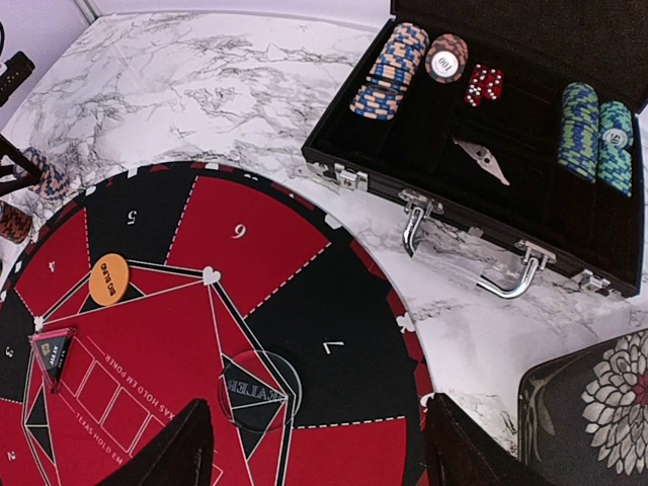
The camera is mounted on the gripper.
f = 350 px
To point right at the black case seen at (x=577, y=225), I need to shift 21 centimeters right and 0 centimeters up.
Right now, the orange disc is 26 centimeters from the gripper tips.
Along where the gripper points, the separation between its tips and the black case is 14 centimeters.
